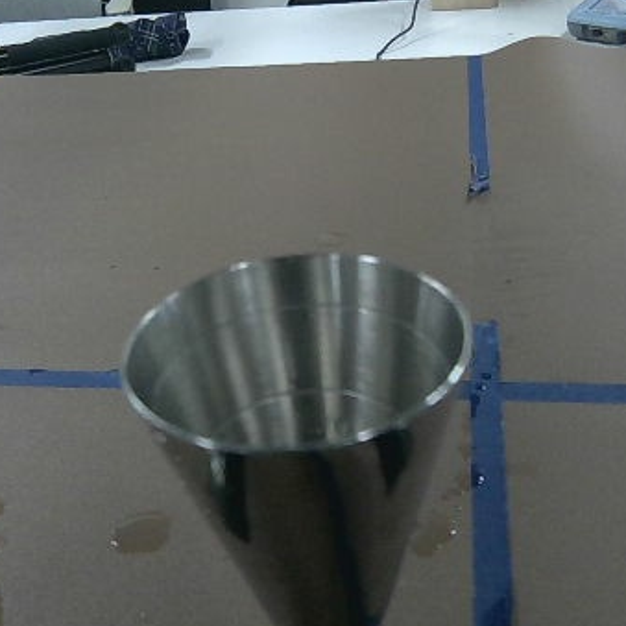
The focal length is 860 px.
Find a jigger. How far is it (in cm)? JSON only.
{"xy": [296, 377], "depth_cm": 14.1}
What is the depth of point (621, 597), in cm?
21.1
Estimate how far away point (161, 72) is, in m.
0.682
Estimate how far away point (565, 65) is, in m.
0.591
